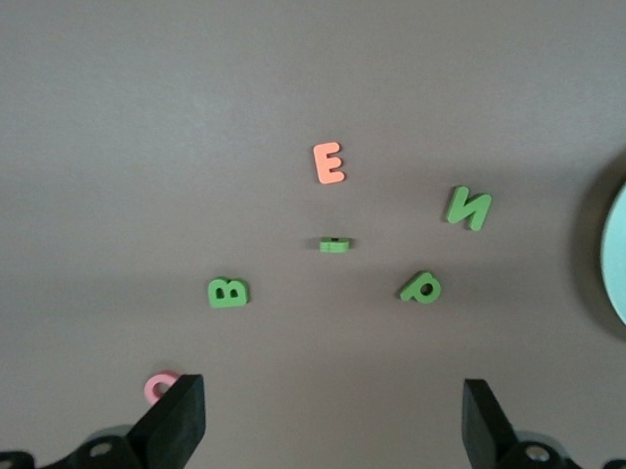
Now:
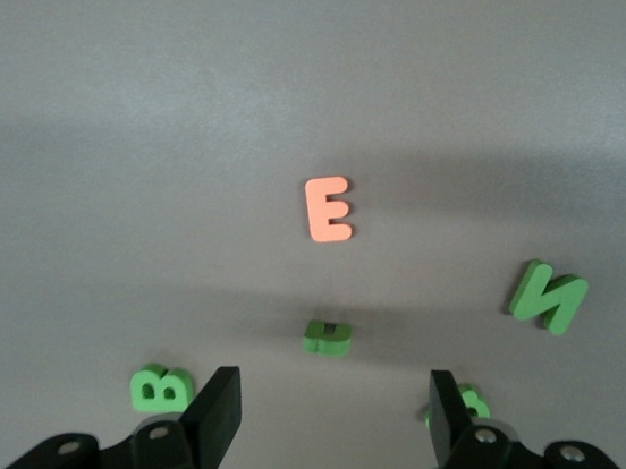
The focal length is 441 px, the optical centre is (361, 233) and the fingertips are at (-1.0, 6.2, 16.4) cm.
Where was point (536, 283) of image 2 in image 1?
[459, 199]
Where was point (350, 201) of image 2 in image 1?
[342, 157]
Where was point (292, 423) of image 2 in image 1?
[314, 308]
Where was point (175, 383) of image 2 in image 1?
[237, 286]
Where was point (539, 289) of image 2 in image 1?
[461, 202]
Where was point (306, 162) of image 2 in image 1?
[311, 135]
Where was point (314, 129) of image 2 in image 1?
[316, 114]
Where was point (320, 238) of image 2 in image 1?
[325, 181]
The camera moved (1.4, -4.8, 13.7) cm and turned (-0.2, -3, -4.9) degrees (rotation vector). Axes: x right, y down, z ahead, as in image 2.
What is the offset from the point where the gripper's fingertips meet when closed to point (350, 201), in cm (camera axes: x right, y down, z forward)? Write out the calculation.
Match in image 1: (342, 157)
Lens distortion: small
Without the rotation = (342, 157) rotated by (0.2, 3, 4.9) degrees = (372, 155)
Shift in y = 155 - 201 = -46 px
Pixels from centre = 155 - 233 = -78 px
Depth = (focal length × move down - pixels from centre × move ahead) / shift = (441 × (-4.8) - (-78) × 13.7) / (-46) = (-2116.8 - (-1068.6)) / (-46) = -1048.2 / (-46) = 22.8 cm
Right of the camera = (x - centre x) × depth / focal length = (350 - 361) × 22.8 / 441 = -0.6 cm
Down from the camera = (y - centre y) × depth / focal length = (201 - 233) × 22.8 / 441 = -1.7 cm
Offset = (right, down, depth) - fingertips = (-0.6, -1.7, 22.8) - (-1.0, 6.2, 16.4) = (0.4, -7.9, 6.4) cm
Would the fingertips close on that exact spot? no
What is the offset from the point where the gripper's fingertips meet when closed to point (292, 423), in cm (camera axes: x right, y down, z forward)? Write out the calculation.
Match in image 1: (314, 308)
Lens distortion: small
Without the rotation = (314, 308) rotated by (0.2, 3, 4.9) degrees = (331, 303)
Shift in y = 303 - 423 = -120 px
Pixels from centre = 303 - 233 = 70 px
Depth = (focal length × move down - pixels from centre × move ahead) / shift = (441 × (-4.8) - 70 × 13.7) / (-120) = (-2116.8 - 959) / (-120) = -3075.8 / (-120) = 25.6 cm
Right of the camera = (x - centre x) × depth / focal length = (292 - 361) × 25.6 / 441 = -4.0 cm
Down from the camera = (y - centre y) × depth / focal length = (423 - 233) × 25.6 / 441 = 11.0 cm
Offset = (right, down, depth) - fingertips = (-4.0, 11.0, 25.6) - (-1.0, 6.2, 16.4) = (-3.0, 4.8, 9.2) cm
Would the fingertips close on that exact spot? no
